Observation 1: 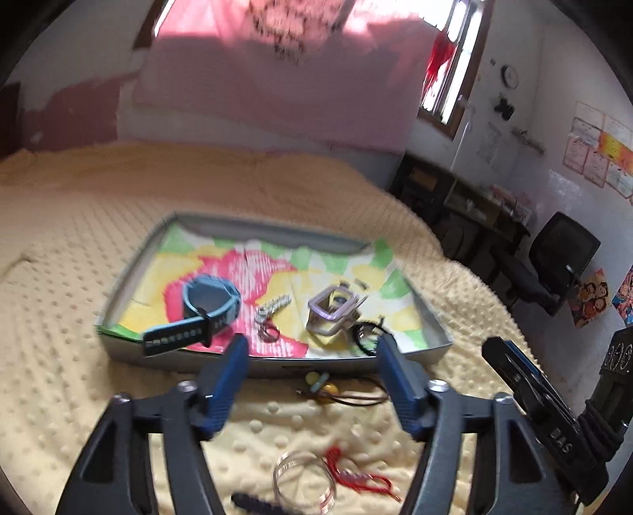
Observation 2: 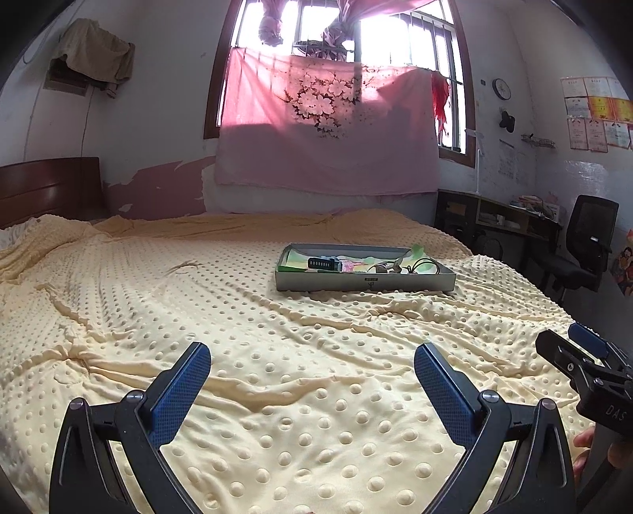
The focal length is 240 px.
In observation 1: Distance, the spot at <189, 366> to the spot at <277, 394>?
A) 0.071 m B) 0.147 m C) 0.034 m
A
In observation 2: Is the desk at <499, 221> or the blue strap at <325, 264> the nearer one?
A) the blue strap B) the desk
A
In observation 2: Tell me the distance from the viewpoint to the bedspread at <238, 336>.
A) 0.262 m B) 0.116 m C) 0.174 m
A
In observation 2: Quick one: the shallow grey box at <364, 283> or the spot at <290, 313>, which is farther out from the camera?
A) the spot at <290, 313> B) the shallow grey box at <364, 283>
B
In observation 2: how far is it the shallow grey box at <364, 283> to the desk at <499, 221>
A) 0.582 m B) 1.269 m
B
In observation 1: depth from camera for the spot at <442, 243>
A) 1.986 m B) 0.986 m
B
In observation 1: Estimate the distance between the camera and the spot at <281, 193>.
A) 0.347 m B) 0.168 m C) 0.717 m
C
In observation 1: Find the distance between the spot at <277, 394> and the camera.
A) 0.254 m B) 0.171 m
B
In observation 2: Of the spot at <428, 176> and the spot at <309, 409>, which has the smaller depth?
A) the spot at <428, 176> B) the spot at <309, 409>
B
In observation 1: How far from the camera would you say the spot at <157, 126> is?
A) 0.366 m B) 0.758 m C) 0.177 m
B
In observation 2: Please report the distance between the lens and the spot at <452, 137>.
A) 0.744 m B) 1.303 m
B
